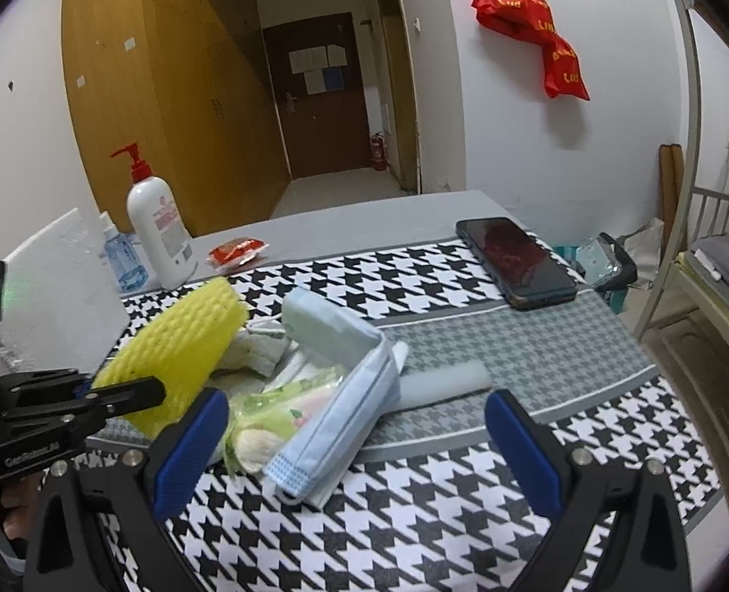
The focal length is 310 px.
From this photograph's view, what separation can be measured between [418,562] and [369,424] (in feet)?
0.267

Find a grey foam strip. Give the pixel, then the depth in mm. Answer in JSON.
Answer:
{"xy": [442, 385], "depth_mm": 188}

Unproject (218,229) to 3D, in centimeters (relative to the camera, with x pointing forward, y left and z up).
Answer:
(161.8, 83.6, 38.6)

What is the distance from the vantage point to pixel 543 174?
1163mm

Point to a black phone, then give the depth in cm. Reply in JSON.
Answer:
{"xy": [518, 261], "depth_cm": 28.3}

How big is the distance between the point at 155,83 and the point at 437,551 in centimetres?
165.7

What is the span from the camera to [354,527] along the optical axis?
0.423ft

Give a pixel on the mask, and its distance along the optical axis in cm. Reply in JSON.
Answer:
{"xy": [340, 413], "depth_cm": 13.6}

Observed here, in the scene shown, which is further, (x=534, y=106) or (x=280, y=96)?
(x=280, y=96)

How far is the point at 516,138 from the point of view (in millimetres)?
1074

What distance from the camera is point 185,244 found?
36.6cm

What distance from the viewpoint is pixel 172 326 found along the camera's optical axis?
15.8cm

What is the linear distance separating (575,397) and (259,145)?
9.547 ft

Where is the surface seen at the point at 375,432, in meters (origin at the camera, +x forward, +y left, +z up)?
(0.177, -0.007, -0.083)

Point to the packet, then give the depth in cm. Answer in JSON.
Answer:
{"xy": [285, 408], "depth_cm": 15.4}

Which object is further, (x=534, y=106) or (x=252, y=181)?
(x=252, y=181)

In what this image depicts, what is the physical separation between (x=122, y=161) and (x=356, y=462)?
1.672 metres

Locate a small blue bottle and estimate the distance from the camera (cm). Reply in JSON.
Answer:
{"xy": [125, 261], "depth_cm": 36.0}

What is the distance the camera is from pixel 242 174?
2.046 metres

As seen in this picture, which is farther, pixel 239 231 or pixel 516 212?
pixel 516 212

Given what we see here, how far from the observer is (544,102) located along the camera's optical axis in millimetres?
965

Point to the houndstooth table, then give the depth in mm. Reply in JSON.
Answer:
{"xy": [406, 554], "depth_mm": 114}

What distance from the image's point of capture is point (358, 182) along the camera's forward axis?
10.339 ft
